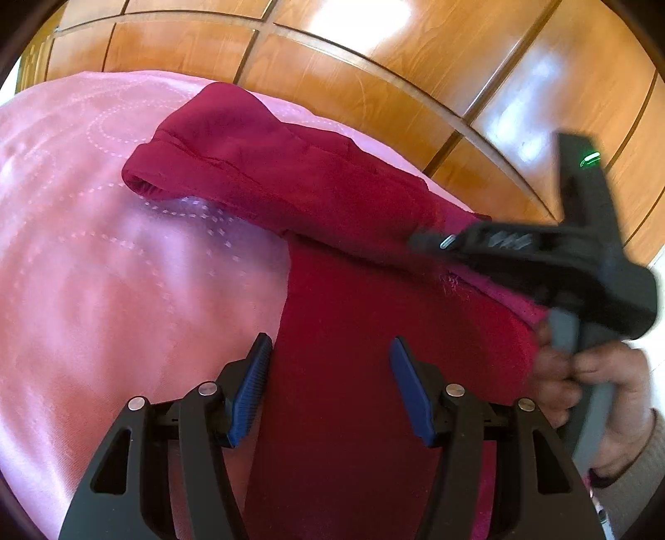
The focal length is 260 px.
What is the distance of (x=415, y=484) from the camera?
8.8 centimetres

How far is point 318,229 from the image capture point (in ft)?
0.520

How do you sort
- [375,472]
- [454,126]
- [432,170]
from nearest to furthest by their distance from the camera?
[375,472] < [454,126] < [432,170]

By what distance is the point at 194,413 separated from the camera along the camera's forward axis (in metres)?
0.061

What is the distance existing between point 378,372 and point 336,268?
71mm

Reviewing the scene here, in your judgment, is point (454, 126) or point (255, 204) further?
point (454, 126)

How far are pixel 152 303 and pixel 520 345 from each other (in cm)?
30.7

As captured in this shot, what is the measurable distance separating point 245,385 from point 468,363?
0.155 meters

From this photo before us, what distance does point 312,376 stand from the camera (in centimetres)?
11.1

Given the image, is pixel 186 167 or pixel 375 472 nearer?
pixel 375 472

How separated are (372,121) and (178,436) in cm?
49.4

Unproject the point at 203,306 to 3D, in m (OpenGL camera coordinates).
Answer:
(-0.061, -0.014, -0.107)

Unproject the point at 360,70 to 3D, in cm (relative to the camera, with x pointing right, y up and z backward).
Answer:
(4.6, 35.4, -33.4)

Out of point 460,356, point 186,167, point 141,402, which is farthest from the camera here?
point 460,356

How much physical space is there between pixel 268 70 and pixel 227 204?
15.10 inches

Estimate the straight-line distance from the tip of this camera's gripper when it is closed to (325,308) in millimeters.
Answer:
20

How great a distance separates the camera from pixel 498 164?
0.423 meters

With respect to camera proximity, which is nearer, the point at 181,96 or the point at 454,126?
the point at 181,96

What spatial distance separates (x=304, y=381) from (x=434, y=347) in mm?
93

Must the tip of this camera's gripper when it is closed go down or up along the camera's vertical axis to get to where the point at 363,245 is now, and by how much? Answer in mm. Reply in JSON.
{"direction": "up", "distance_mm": 55}

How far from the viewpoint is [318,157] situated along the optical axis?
0.641 ft

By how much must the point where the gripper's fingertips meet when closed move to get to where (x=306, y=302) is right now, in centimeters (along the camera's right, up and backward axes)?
(-1.5, 2.0, -0.7)

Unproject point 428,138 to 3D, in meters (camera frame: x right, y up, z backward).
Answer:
(0.182, 0.263, -0.415)

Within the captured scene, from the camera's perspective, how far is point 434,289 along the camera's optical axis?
198 mm

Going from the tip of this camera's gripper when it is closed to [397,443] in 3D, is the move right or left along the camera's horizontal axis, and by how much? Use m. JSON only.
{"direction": "right", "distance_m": 0.032}

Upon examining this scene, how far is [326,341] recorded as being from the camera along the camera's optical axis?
0.414ft

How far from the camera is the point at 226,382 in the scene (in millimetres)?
78
